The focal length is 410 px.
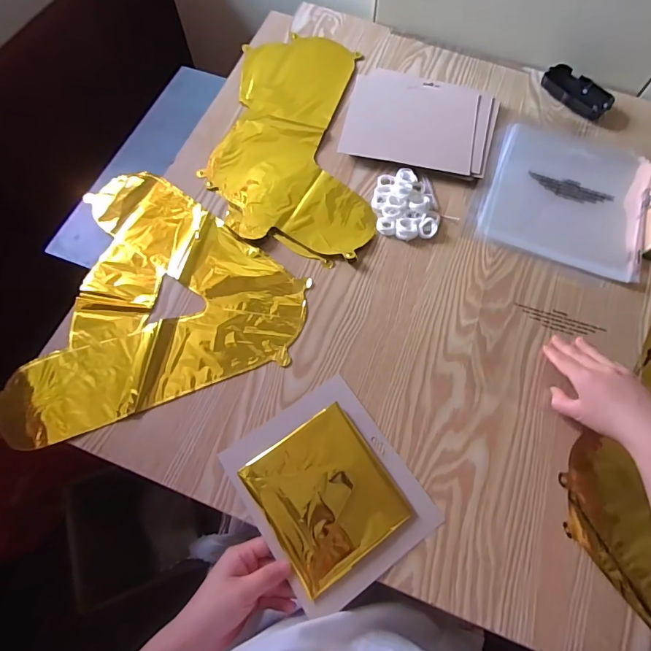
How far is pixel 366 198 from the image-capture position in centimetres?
58.7

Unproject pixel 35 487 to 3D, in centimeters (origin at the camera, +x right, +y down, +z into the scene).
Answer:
(-67.3, 37.7, 95.6)

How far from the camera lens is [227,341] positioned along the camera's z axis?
50.5 centimetres

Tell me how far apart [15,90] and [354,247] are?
80.3cm

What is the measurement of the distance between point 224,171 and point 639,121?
0.66 meters

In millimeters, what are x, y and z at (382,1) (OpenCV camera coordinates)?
(97, -549, 698)

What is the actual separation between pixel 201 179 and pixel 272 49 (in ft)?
0.94

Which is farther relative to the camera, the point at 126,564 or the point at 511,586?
the point at 126,564

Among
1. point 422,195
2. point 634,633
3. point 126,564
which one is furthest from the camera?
point 126,564

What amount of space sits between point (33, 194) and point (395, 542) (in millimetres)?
1013

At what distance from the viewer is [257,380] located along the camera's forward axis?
1.616 ft

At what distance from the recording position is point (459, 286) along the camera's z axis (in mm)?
543

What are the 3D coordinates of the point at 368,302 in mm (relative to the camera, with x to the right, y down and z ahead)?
(56, -30, 531)

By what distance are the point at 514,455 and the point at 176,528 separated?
3.524ft

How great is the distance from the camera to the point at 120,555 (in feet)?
3.63

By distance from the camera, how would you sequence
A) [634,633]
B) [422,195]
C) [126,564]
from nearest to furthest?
[634,633], [422,195], [126,564]

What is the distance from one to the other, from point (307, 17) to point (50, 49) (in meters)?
0.56

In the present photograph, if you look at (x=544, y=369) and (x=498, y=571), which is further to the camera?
(x=544, y=369)

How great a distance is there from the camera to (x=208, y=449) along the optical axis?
46.1 cm

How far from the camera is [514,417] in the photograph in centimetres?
48.0

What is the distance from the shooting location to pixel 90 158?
3.327ft

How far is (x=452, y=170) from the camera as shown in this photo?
0.60 meters

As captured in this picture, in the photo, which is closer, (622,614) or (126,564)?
(622,614)
